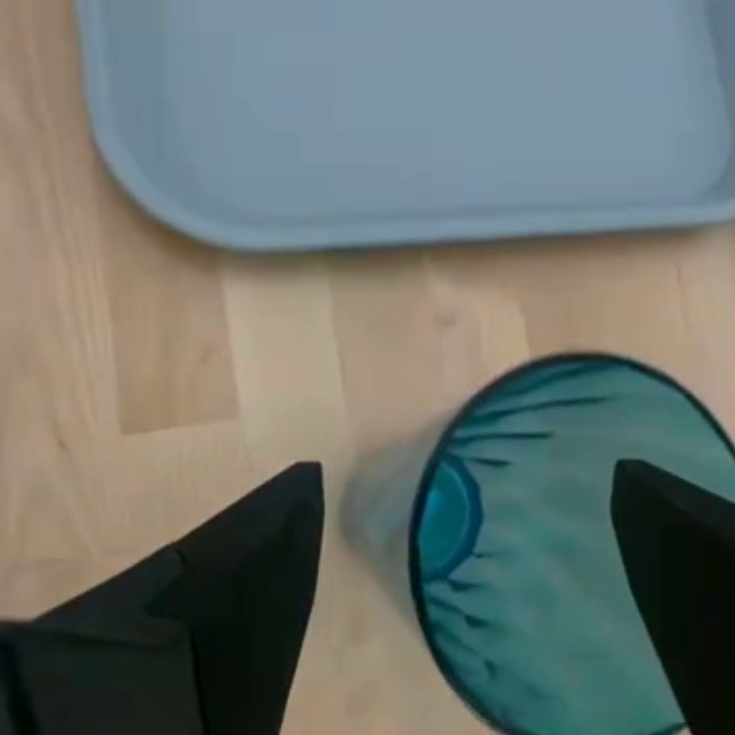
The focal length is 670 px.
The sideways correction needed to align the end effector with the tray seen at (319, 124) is 4.7 centimeters left.
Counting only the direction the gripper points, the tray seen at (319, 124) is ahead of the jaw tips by 22.7 centimeters.
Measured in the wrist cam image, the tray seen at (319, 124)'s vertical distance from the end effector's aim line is 5.6 centimeters up.
